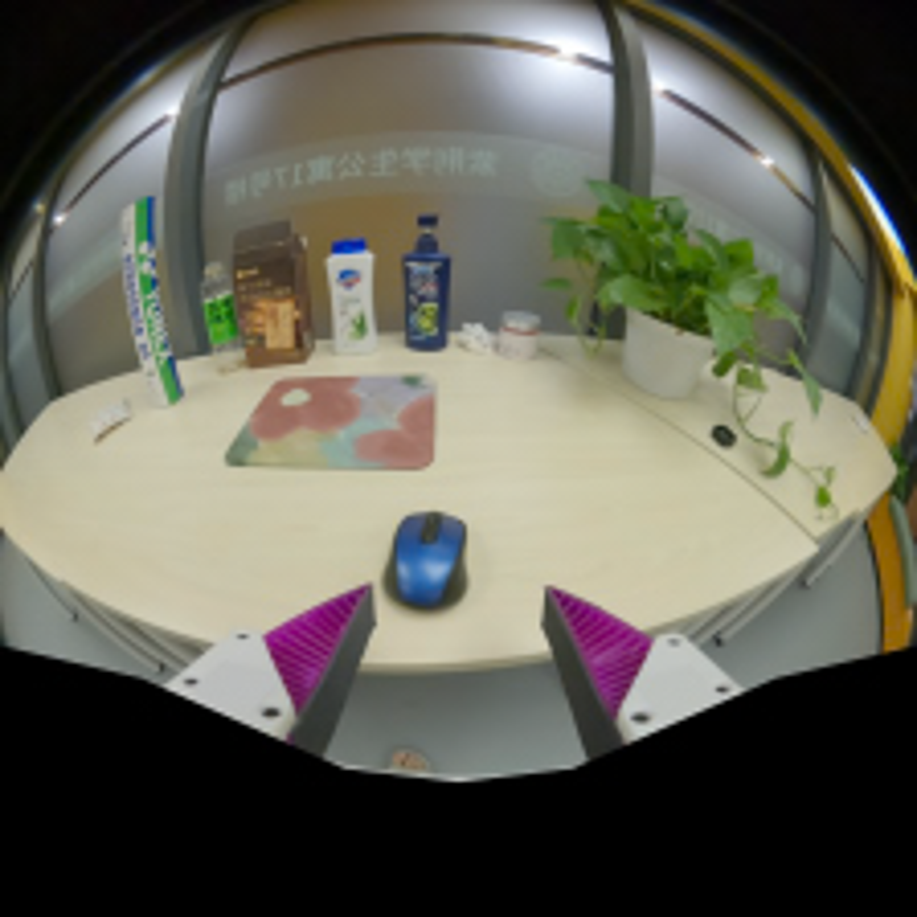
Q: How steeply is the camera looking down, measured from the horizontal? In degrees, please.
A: 40
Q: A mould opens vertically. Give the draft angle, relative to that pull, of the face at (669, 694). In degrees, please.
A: 51
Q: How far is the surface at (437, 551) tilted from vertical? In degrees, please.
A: 85
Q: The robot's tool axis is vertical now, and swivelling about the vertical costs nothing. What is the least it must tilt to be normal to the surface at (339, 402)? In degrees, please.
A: 1
